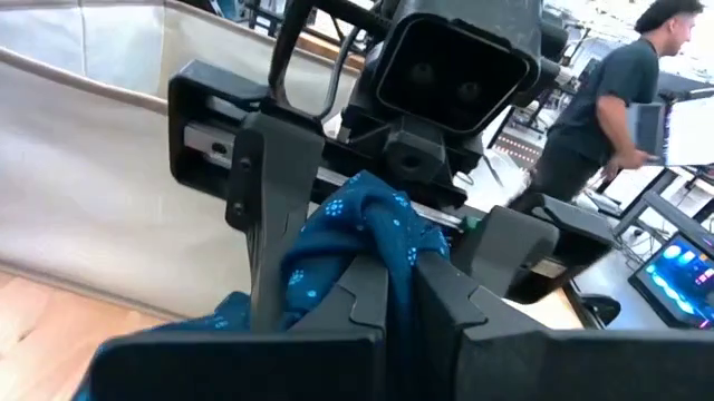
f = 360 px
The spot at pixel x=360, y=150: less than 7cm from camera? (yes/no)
No.
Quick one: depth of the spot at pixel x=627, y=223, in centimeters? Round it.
About 370cm from the camera.
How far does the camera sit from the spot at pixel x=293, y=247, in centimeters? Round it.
Depth: 10cm.
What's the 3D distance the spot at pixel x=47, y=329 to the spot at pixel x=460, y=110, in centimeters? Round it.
The distance is about 35cm.
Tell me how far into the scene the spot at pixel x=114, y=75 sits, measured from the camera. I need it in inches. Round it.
About 16in from the camera.
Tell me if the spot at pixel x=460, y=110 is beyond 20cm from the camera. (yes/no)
No.
